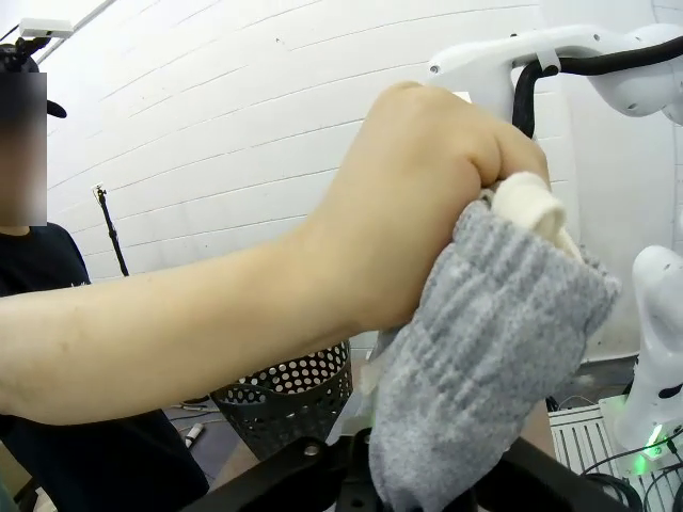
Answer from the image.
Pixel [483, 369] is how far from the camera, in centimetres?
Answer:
7.2 cm
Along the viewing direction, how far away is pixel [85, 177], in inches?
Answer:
80.8 in
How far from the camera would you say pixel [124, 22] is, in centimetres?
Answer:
163.2 cm
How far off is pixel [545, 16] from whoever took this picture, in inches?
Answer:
49.3 in
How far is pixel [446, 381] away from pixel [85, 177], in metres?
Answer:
2.633 m
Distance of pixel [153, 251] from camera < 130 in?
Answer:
yes
